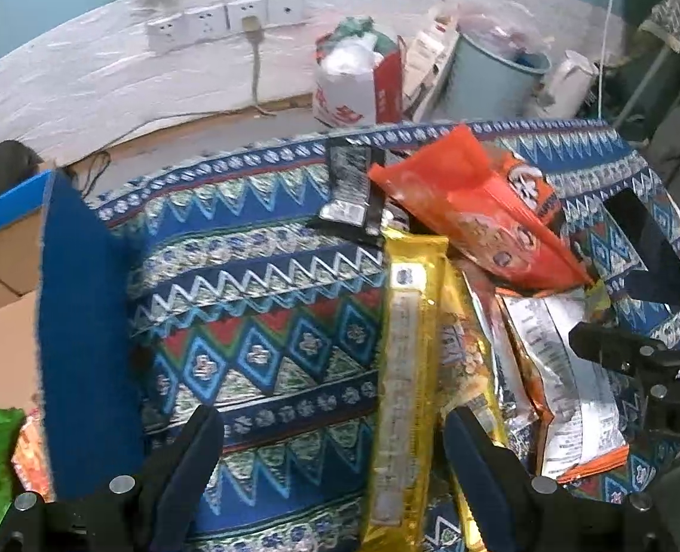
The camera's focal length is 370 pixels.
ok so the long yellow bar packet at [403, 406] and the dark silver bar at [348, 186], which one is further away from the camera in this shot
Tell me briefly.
The dark silver bar is deeper.
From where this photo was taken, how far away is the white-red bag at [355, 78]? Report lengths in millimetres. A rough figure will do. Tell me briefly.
The white-red bag at [355, 78] sits about 624 millimetres away.
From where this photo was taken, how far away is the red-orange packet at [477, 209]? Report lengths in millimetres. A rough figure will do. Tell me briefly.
Estimated at 207 millimetres.
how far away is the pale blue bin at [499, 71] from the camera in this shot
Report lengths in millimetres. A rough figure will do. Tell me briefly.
674 millimetres.
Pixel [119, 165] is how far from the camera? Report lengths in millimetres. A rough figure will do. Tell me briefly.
Maybe 786 millimetres.
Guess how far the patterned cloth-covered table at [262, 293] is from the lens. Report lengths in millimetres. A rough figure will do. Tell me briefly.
That's 254 millimetres.
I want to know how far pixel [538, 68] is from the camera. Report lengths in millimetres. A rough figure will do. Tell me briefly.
683 millimetres from the camera.
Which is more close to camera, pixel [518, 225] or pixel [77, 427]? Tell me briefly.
pixel [77, 427]
